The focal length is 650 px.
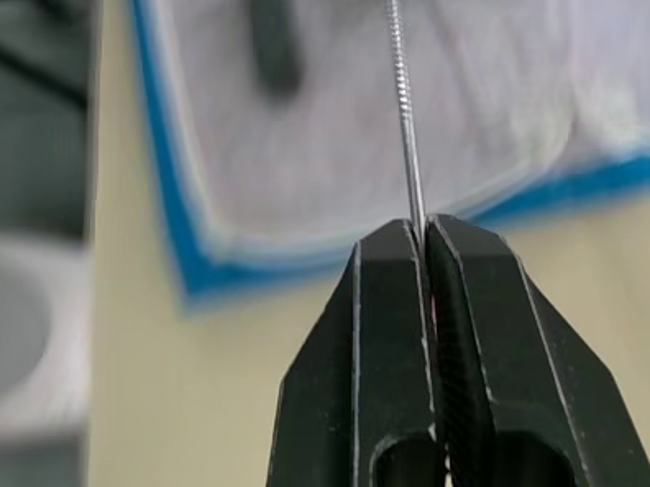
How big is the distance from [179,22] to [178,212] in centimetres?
4.4

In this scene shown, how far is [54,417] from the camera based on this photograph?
281 millimetres

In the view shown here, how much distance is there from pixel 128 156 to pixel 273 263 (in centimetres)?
4.0

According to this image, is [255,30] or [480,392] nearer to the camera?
[480,392]

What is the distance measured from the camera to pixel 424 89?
5.46 inches

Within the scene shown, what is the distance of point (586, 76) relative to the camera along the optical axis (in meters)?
0.137

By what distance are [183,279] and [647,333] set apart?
97mm

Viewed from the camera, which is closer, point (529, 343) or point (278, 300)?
point (529, 343)

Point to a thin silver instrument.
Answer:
(399, 53)

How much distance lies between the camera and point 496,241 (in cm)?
8.0

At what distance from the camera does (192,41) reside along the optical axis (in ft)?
0.470

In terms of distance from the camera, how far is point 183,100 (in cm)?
14.1

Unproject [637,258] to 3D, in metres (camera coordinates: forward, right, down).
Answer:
(0.135, 0.067, 0.003)

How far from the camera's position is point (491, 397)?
6.1 centimetres

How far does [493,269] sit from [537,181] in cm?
6.8

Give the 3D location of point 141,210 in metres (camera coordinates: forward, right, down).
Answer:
(0.140, -0.039, -0.007)

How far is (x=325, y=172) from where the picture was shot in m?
0.137
